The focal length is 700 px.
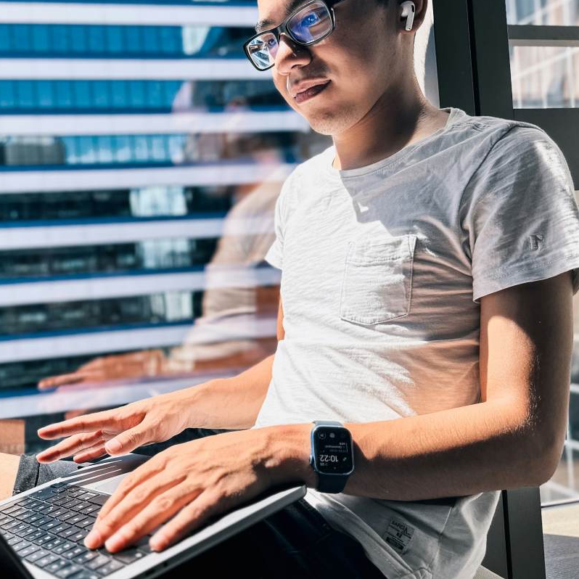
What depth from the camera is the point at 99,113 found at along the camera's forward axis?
8.31 ft

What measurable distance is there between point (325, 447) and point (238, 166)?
1.89 m

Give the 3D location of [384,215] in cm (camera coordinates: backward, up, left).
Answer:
(-101, 11, -14)

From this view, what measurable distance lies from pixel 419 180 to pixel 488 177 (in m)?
0.12

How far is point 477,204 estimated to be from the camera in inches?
35.8

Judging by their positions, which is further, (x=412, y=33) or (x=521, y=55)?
(x=521, y=55)

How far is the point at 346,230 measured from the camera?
1.07 meters

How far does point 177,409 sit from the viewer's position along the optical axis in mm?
1130

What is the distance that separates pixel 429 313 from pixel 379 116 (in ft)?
1.22

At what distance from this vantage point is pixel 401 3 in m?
1.14

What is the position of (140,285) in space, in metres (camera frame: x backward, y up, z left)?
(-2.58, 0.01, 0.54)

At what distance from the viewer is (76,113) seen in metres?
2.47

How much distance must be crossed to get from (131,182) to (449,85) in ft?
4.56

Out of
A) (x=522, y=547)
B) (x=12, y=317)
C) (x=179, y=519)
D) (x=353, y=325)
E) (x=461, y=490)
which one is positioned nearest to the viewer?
(x=179, y=519)

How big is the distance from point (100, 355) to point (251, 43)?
1.60 m

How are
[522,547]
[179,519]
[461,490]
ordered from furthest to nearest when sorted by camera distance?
1. [522,547]
2. [461,490]
3. [179,519]

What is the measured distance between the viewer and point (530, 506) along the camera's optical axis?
5.09 feet

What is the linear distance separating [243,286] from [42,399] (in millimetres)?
762

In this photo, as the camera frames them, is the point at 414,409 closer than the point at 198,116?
Yes

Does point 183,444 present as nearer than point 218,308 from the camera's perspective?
Yes

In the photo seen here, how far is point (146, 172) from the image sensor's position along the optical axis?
257cm

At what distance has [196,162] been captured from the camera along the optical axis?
102 inches

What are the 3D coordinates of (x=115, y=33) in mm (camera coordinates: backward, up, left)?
(-2577, 936, 635)
